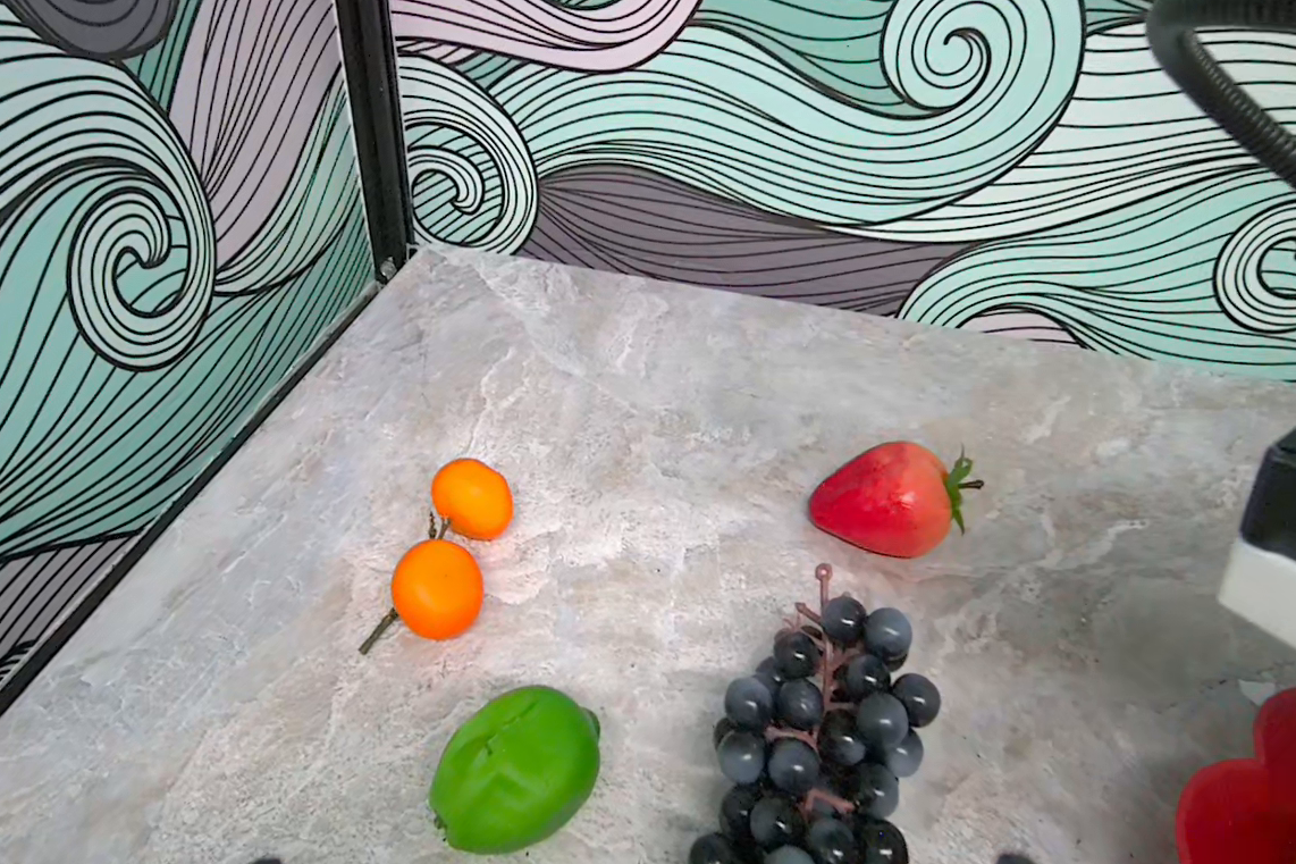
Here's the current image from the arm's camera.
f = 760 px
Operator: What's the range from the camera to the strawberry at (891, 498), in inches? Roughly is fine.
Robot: 16
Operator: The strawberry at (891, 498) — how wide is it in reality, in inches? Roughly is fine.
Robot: 3
